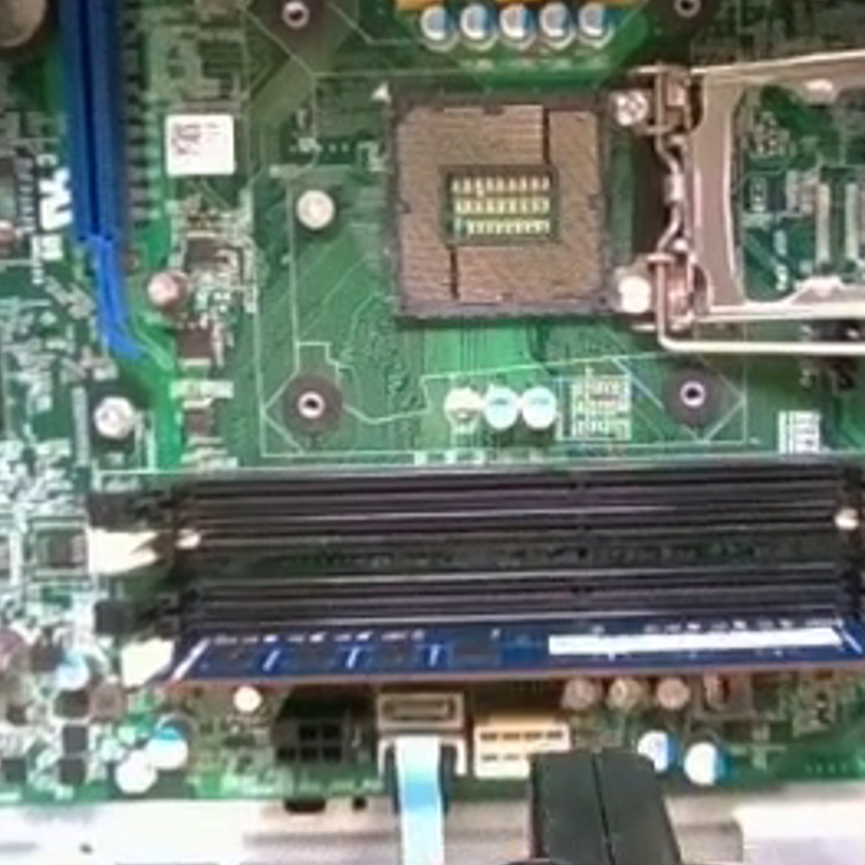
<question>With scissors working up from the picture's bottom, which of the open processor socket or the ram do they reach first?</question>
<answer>the ram</answer>
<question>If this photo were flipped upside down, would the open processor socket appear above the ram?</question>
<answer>no</answer>
